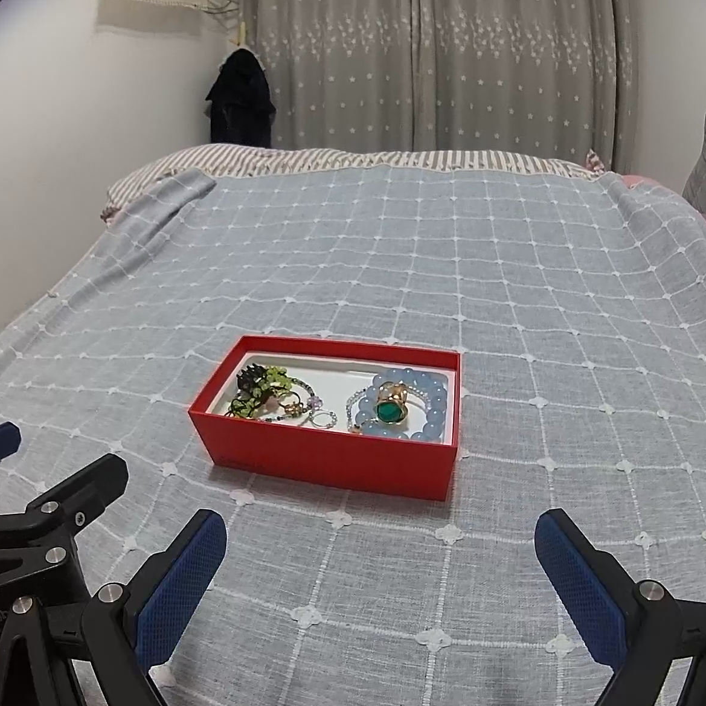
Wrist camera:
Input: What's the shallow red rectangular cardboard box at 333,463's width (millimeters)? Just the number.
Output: 111
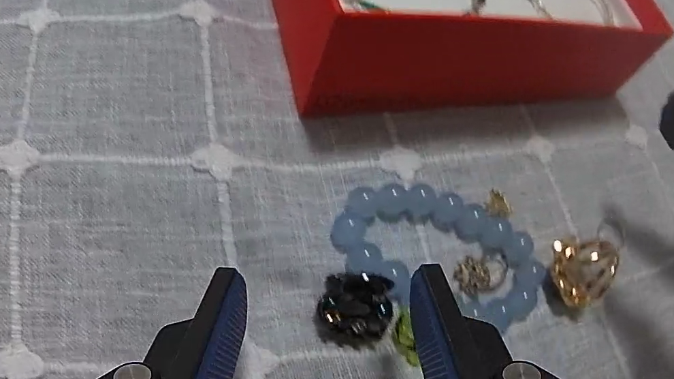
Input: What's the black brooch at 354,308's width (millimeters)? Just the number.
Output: 24
